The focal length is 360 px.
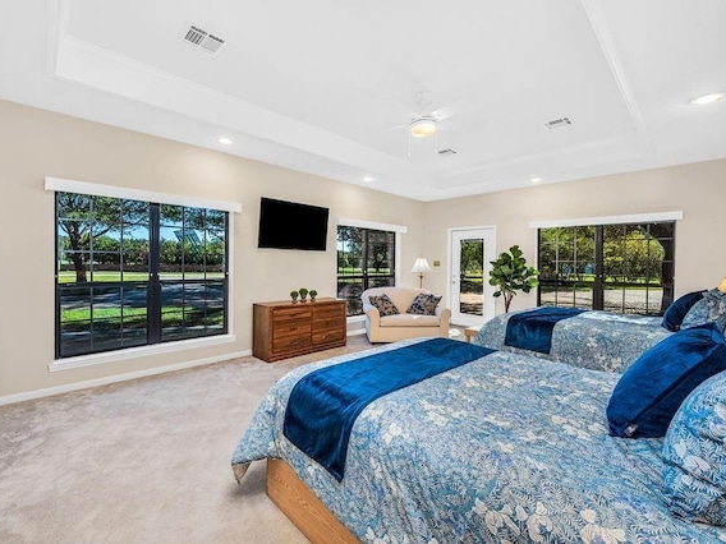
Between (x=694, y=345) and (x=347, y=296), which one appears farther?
(x=347, y=296)

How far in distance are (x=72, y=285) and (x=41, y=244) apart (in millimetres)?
459

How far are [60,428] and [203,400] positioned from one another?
40.0 inches

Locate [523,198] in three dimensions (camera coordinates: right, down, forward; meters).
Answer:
(2.72, -1.25, 6.24)

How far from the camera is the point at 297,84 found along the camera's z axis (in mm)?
3226

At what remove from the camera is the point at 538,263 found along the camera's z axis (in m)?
6.11

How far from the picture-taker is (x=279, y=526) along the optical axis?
68.5 inches

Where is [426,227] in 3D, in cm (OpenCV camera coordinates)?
(131, -92, 761)

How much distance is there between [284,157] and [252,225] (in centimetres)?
97

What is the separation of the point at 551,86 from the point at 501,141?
4.62ft

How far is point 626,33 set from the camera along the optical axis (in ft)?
7.46

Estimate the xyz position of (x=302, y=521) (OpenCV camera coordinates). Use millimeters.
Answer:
(-291, 1186, 1700)

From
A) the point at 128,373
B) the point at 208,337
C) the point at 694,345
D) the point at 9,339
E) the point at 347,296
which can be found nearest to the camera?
the point at 694,345

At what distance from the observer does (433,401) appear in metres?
1.57

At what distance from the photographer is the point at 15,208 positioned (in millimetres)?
3065

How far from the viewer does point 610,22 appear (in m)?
2.16

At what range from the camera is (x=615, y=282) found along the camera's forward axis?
5.49 m

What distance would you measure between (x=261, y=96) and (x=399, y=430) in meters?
3.32

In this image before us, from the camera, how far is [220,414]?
2.95m

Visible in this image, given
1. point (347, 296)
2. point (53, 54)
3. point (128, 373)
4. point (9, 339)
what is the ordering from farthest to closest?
point (347, 296)
point (128, 373)
point (9, 339)
point (53, 54)

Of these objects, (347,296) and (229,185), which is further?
(347,296)

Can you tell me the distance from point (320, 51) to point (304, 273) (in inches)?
127

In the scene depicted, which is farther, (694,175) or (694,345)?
(694,175)
